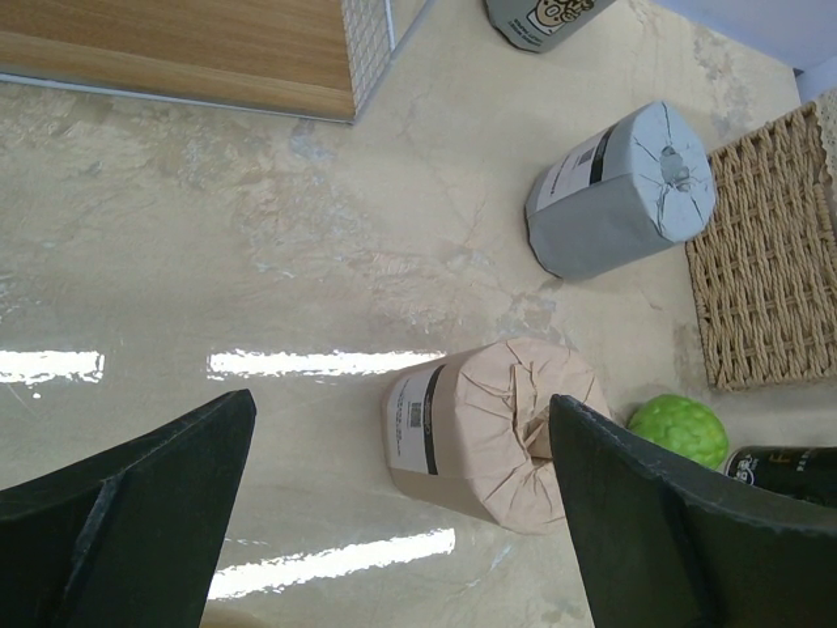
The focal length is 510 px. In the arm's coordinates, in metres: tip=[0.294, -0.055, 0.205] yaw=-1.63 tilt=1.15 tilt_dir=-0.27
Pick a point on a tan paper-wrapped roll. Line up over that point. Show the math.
Tan paper-wrapped roll: at (466, 415)
Spot straight below the gripper: (272, 428)
Offset right in the image ≈ 0.075 m
Offset up in the image ≈ 0.004 m
Image right, in the arm's axes = (cos(yaw), sin(yaw)) = (cos(-1.63), sin(-1.63)) = (-0.059, -0.998)
Image up, in the arm's axes = (-sin(yaw), cos(yaw)) = (0.998, -0.059)
Move = offset right × image right + offset up × image up = 0.075 × (-0.059, -0.998) + 0.004 × (0.998, -0.059) = (0.000, -0.075) m
Goal = tip + move = (0.294, -0.055) + (0.000, -0.075) = (0.294, -0.130) m
Length of the move = √(0.000² + (-0.075)²) = 0.075 m
Lined up before moving (within 0.02 m)? 0.075 ≥ 0.02, so no
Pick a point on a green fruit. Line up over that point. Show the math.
Green fruit: at (672, 421)
Spot straight below the gripper: (272, 428)
Offset right in the image ≈ 0.307 m
Offset up in the image ≈ 0.011 m
Image right, in the arm's axes = (cos(yaw), sin(yaw)) = (cos(-1.63), sin(-1.63)) = (-0.059, -0.998)
Image up, in the arm's axes = (-sin(yaw), cos(yaw)) = (0.998, -0.059)
Move = offset right × image right + offset up × image up = 0.307 × (-0.059, -0.998) + 0.011 × (0.998, -0.059) = (-0.007, -0.307) m
Goal = tip + move = (0.294, -0.055) + (-0.007, -0.307) = (0.287, -0.362) m
Length of the move = √((-0.007)² + (-0.307)²) = 0.307 m
Lined up before moving (within 0.02 m)? 0.307 ≥ 0.02, so no
